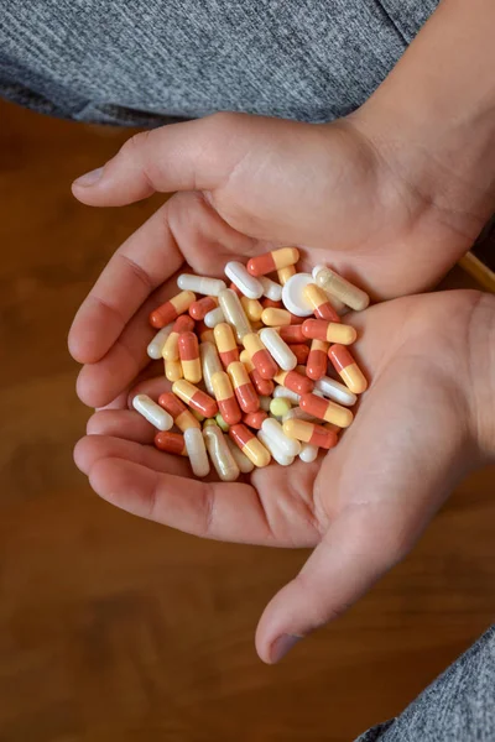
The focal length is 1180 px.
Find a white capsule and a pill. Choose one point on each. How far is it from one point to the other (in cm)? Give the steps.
White capsule: at (197, 452), depth ~ 40.9 cm
Pill: at (220, 454), depth ~ 41.0 cm
Difference across the image ~ 0.8 cm
Depth difference = 41.0 - 40.9 = 0.1 cm
Straight-line distance = sqrt(difference across the image**2 + depth difference**2) = sqrt(0.8**2 + 0.1**2) = 0.8 cm
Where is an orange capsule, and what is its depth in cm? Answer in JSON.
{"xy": [243, 387], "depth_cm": 42.4}
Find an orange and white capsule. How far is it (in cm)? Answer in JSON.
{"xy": [348, 369], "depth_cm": 40.2}
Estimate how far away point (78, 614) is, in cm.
46.2
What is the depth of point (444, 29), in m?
0.394
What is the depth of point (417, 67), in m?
0.399
